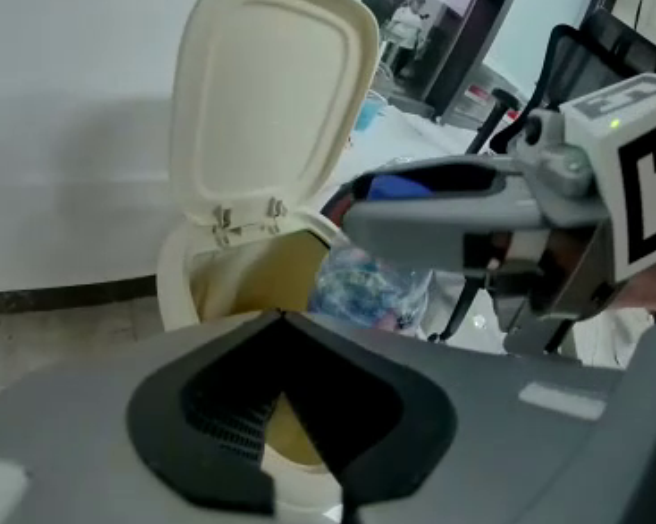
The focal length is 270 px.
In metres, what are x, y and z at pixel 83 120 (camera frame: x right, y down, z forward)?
(-0.281, -0.146, 0.201)

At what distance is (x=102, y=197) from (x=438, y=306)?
3.253ft

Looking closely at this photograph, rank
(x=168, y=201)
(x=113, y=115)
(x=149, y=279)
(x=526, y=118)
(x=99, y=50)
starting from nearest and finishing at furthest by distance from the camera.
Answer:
(x=99, y=50) → (x=113, y=115) → (x=168, y=201) → (x=149, y=279) → (x=526, y=118)

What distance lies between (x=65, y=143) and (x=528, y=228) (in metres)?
0.427

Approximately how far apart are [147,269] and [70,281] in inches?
5.93

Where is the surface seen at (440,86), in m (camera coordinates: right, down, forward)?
(0.527, -0.722, 0.991)

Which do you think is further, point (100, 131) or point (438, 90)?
point (438, 90)

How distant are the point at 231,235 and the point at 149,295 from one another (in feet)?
1.368

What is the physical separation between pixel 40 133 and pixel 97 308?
0.405 metres

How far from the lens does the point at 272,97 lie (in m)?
0.194

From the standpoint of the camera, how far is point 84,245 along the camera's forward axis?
337 millimetres

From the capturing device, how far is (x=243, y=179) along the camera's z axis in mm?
247

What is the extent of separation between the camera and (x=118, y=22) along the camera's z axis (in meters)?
0.143

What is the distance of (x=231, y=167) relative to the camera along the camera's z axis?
0.225 metres

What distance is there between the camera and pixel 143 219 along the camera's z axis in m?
0.364

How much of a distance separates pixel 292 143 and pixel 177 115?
0.411ft

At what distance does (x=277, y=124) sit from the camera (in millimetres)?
220

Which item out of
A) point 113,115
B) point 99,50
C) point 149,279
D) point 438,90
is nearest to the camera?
point 99,50

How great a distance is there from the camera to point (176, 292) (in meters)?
0.204

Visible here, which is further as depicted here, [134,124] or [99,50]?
[134,124]

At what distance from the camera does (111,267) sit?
0.406 meters

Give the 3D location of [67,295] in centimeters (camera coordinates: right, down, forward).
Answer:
(-49.8, 10.5, 39.9)

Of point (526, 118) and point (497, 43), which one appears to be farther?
point (497, 43)
